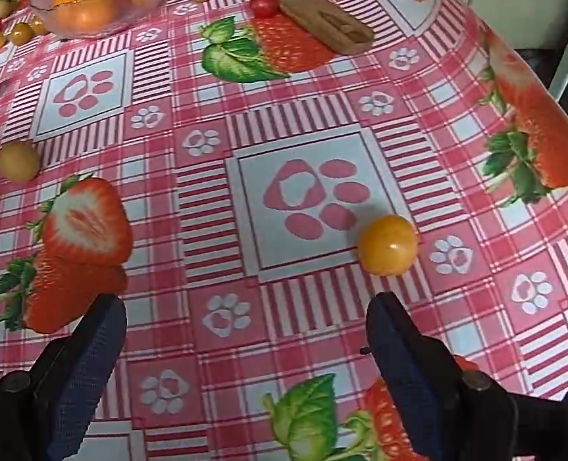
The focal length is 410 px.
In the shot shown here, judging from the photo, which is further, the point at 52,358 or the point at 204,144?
the point at 204,144

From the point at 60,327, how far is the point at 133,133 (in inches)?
4.46

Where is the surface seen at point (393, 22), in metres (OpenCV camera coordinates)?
(0.074, -0.133, 0.232)

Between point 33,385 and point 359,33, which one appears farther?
point 359,33

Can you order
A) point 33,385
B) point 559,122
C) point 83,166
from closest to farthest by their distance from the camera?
point 33,385 → point 559,122 → point 83,166

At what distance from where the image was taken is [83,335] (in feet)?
0.287

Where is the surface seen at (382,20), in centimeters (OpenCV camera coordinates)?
(6.8, -13.7, 23.7)

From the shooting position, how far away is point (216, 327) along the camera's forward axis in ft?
0.517

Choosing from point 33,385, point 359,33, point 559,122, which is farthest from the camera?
point 359,33

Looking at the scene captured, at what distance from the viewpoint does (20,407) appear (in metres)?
0.062

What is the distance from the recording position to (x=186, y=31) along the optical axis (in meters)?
0.257

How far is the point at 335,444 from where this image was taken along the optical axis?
13.1 cm

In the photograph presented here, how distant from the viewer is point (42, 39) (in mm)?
286

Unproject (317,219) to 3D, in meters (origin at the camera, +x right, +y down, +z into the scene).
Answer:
(0.015, -0.005, 0.179)

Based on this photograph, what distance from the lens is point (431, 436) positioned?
0.236 feet

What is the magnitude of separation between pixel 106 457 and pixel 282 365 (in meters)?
0.080

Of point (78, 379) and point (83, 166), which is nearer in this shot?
point (78, 379)

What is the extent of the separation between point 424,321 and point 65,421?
130 mm

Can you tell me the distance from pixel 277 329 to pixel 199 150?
10.1 cm

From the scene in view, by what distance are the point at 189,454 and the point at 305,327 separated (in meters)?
0.067

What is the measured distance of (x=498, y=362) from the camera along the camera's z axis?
0.138 metres

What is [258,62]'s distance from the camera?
232 mm

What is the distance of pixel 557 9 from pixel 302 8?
0.747m
